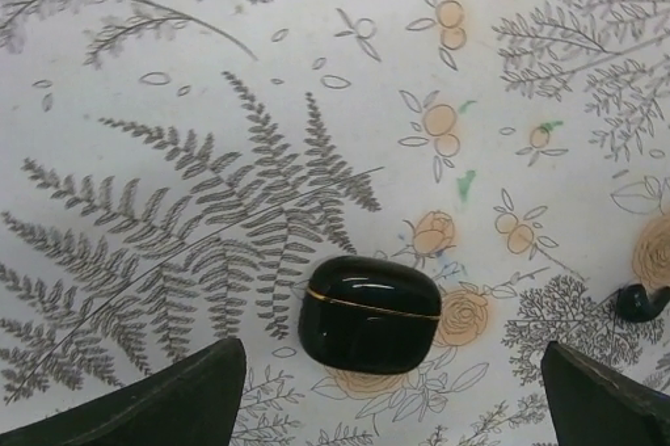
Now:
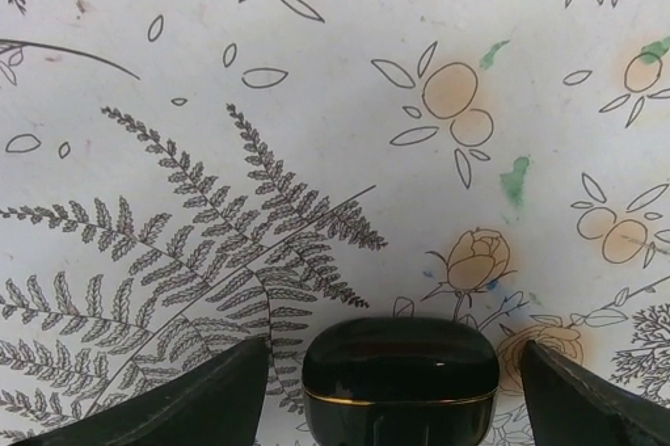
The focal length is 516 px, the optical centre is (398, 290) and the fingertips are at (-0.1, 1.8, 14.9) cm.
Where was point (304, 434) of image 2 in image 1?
[277, 360]
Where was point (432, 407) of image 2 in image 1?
[406, 318]
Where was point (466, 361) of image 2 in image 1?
[428, 296]
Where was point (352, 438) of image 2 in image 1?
[335, 342]
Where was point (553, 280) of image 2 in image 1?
[476, 257]
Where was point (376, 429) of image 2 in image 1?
[357, 335]
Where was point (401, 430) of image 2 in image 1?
[374, 340]
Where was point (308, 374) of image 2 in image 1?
[316, 282]
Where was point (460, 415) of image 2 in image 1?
[425, 329]
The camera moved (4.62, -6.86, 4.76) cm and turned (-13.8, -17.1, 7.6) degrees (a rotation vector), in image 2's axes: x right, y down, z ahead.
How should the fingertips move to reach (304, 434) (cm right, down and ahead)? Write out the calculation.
In image 1: (277, 360)
Lens distortion: small
Corrected for the turn = (277, 360) rotated by (13.8, 17.1, -7.6) degrees = (435, 239)
Disparity in y = 239 - 434 = -195 px
Pixels from centre = 239 - 290 = -51 px
Depth = (focal length × move down - pixels from centre × move ahead) / disparity = (516 × (-6.86) - (-51) × 4.76) / (-195) = (-3539.76 - (-242.76)) / (-195) = -3297 / (-195) = 16.9 cm
Right of the camera = (x - centre x) × depth / focal length = (304 - 398) × 16.9 / 516 = -3.1 cm
Down from the camera = (y - centre y) × depth / focal length = (434 - 290) × 16.9 / 516 = 4.7 cm
From the fingertips = (right, down, depth) - fingertips = (-3.1, 4.7, 16.9) - (-0.1, 1.8, 14.9) = (-3.0, 2.9, 2.0) cm
Would the fingertips close on that exact spot? no
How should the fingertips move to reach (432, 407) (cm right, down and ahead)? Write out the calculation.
In image 1: (406, 318)
Lens distortion: small
Corrected for the turn = (406, 318) rotated by (13.8, 17.1, -7.6) degrees = (563, 178)
Disparity in y = 178 - 407 = -229 px
Pixels from centre = 178 - 290 = -112 px
Depth = (focal length × move down - pixels from centre × move ahead) / disparity = (516 × (-6.86) - (-112) × 4.76) / (-229) = (-3539.76 - (-533.12)) / (-229) = -3006.64 / (-229) = 13.1 cm
Right of the camera = (x - centre x) × depth / focal length = (432 - 398) × 13.1 / 516 = 0.9 cm
Down from the camera = (y - centre y) × depth / focal length = (407 - 290) × 13.1 / 516 = 3.0 cm
From the fingertips = (right, down, depth) - fingertips = (0.9, 3.0, 13.1) - (-0.1, 1.8, 14.9) = (1.0, 1.2, -1.8) cm
Would the fingertips close on that exact spot? yes
